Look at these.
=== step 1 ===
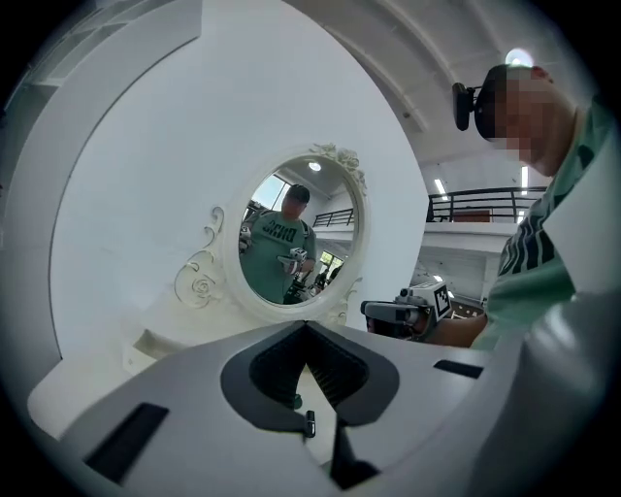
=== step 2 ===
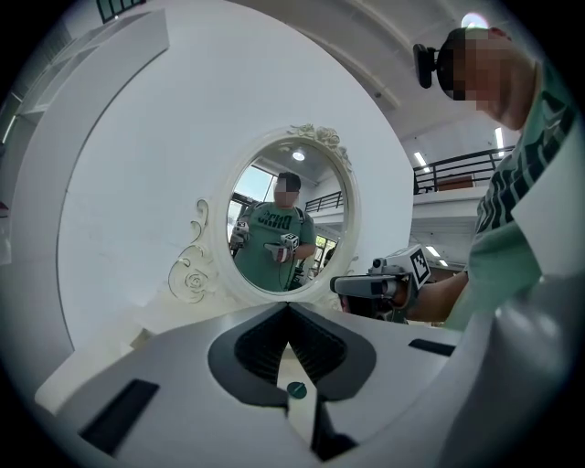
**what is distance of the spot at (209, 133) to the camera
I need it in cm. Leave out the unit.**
32.5

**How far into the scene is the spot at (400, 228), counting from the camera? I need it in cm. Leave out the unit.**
74.6

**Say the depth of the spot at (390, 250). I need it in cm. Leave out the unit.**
69.6

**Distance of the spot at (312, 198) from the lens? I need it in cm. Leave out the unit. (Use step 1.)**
52.3

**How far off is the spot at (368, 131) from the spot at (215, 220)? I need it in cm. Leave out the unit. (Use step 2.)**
85.6

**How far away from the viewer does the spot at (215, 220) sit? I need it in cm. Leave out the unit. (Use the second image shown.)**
34.5

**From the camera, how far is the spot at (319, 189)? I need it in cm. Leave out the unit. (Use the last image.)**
51.5

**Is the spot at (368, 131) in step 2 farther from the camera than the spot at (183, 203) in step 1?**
yes

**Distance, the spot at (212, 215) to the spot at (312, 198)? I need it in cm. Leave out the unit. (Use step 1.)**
33.8

